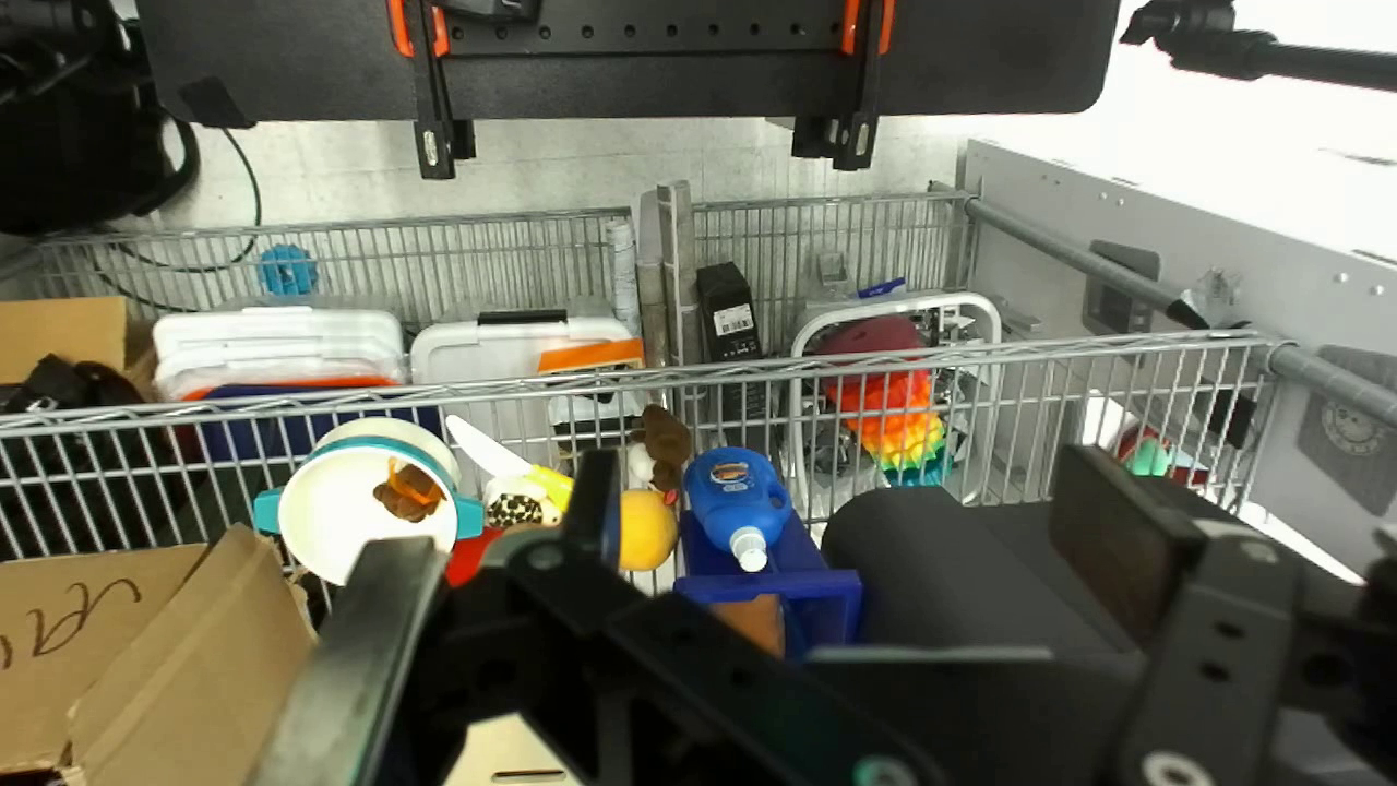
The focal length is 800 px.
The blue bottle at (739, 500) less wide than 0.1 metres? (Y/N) Y
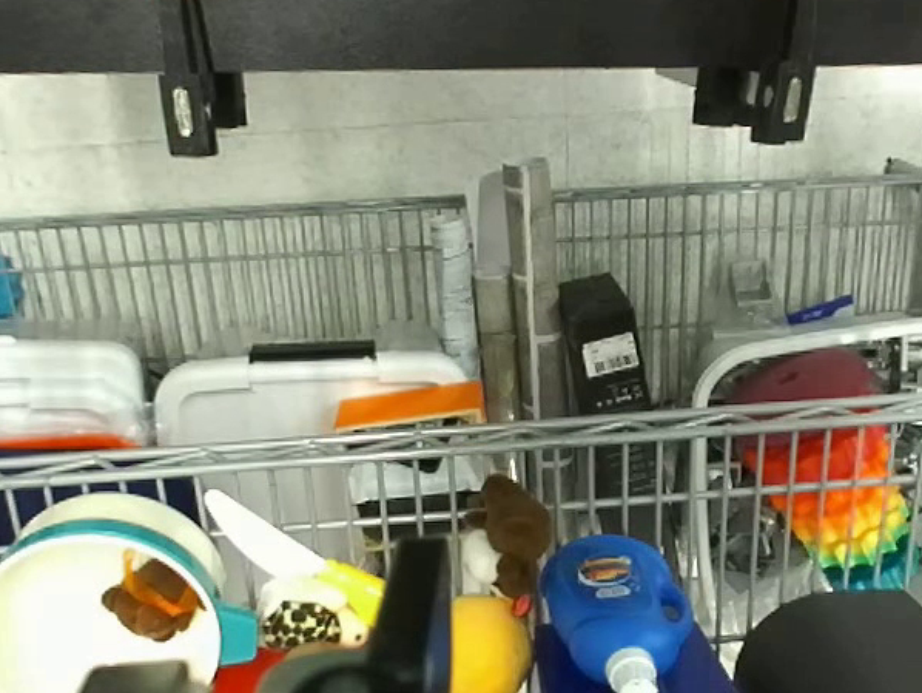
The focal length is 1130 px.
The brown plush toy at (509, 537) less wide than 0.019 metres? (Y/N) N
